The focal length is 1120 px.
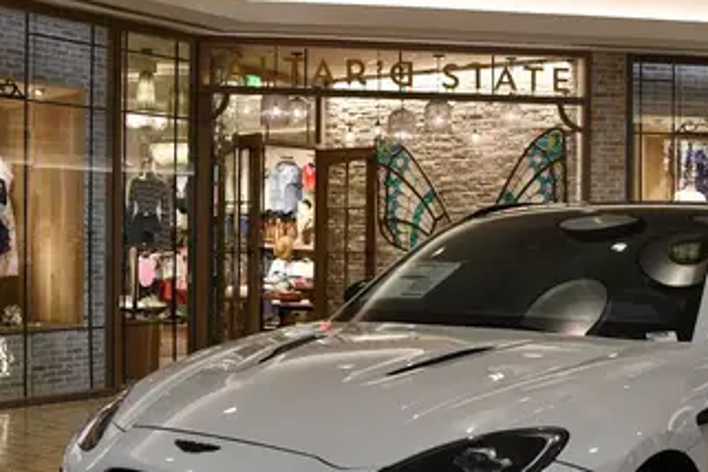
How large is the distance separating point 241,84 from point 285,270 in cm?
202

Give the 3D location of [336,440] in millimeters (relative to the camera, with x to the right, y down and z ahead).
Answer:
(-42, 486, 2660)

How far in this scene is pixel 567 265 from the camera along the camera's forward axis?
377 centimetres

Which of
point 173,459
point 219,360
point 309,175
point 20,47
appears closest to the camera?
point 173,459

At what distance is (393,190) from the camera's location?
1163cm

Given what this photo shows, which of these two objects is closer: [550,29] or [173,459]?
[173,459]

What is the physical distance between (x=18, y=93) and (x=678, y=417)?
7.47m

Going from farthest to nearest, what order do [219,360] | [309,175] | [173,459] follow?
[309,175] → [219,360] → [173,459]

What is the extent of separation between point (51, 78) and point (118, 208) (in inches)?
48.9

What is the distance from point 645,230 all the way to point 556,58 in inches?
304

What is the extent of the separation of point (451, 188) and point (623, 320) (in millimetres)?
8378

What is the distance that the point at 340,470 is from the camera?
257 centimetres

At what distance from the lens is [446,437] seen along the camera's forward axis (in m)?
2.63

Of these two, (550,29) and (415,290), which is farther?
(550,29)

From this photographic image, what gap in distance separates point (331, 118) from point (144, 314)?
8.64 feet

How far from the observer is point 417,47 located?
36.1ft

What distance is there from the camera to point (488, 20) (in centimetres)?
1039

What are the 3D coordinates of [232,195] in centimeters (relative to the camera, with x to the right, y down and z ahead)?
(-117, -39, 1087)

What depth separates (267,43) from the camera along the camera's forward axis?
35.3 feet

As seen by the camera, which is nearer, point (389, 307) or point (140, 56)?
point (389, 307)

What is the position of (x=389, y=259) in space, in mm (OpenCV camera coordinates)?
(363, 238, 11445)

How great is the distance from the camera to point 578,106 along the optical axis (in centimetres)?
1136

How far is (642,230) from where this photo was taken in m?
3.85
